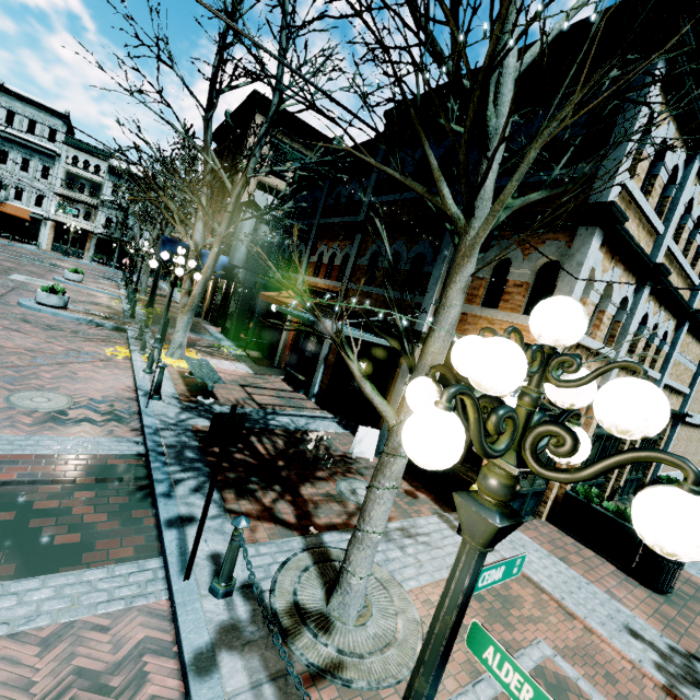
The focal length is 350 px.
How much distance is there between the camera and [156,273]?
794 inches

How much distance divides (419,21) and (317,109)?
1.21 m

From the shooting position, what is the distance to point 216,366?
41.5 ft

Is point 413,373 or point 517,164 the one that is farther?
point 517,164

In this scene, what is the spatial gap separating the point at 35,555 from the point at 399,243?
376 inches

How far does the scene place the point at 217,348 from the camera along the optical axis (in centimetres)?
1584

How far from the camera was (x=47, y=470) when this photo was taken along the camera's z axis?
199 inches

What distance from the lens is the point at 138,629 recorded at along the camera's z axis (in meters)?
3.33

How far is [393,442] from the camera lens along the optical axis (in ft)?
12.8

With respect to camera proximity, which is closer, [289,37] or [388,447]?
[388,447]

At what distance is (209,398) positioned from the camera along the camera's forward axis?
30.3 feet

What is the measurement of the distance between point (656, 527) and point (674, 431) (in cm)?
1585

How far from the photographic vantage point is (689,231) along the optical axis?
866cm

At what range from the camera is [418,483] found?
816 centimetres

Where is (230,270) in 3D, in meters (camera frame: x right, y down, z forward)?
(-6.63, -4.39, 19.38)

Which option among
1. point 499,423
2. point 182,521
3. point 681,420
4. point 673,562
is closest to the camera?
point 499,423

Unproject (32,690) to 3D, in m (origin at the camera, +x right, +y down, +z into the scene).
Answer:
(-2.43, 2.60, 2.68)

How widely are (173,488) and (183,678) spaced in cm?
270

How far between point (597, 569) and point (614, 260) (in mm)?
6030

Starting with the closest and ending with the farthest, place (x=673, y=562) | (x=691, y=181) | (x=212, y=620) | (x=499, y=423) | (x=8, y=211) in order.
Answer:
(x=499, y=423)
(x=212, y=620)
(x=673, y=562)
(x=691, y=181)
(x=8, y=211)

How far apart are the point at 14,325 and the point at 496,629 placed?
14573mm

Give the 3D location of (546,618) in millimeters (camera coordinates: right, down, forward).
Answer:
(2827, 3866, 5039)

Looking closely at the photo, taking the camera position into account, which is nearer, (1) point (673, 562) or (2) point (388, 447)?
(2) point (388, 447)
